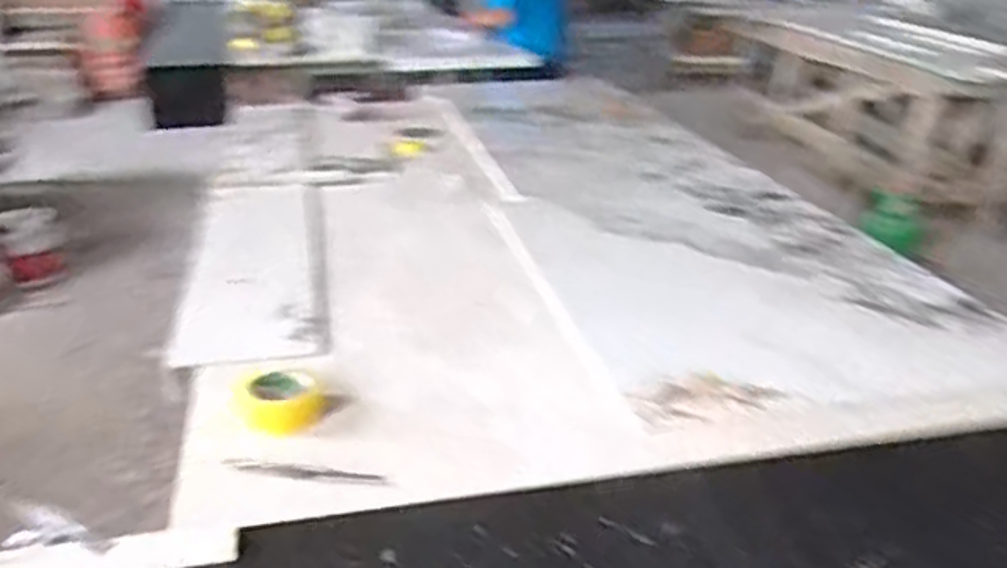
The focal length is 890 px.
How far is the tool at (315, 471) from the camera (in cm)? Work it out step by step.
Edge pixels: (223, 465), (388, 480)
True size parallel to the image plane ≈ 19.5 cm
Apparent size = √((388 − 223)² + (480 − 465)²) = 166 px
Depth = focal length × true size / apparent size = 890 × 19.5 / 166 = 104.5 cm
